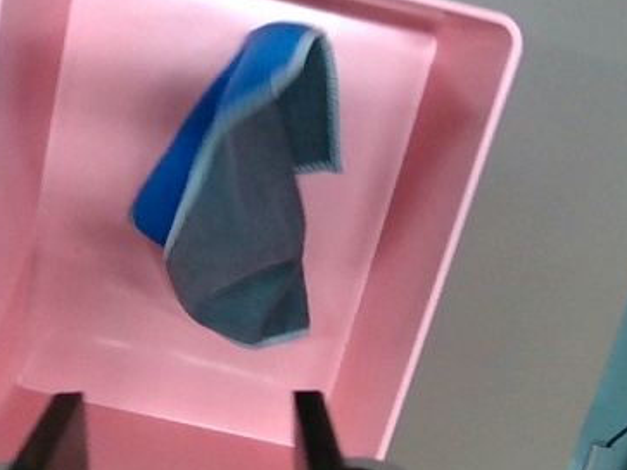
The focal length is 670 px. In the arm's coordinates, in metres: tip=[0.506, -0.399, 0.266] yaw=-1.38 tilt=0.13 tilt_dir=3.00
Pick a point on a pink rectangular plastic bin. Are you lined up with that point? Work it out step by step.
Pink rectangular plastic bin: pixel (116, 23)
Spot straight below the gripper: (227, 189)
Error right in the image ≈ -0.067 m
Error up in the image ≈ 0.091 m
Image right, in the arm's axes = (cos(yaw), sin(yaw)) = (cos(-1.38), sin(-1.38)) = (0.190, -0.982)
Image up, in the arm's axes = (-sin(yaw), cos(yaw)) = (0.982, 0.190)
Move = error right · image right + error up · image up = -0.067 · (0.190, -0.982) + 0.091 · (0.982, 0.190) = (0.077, 0.083) m
Target = tip + move = (0.506, -0.399) + (0.077, 0.083) = (0.583, -0.316) m
Length of the move = √(0.077² + 0.083²) = 0.113 m
Lined up (within 0.02 m)? 0.113 ≥ 0.02, so no
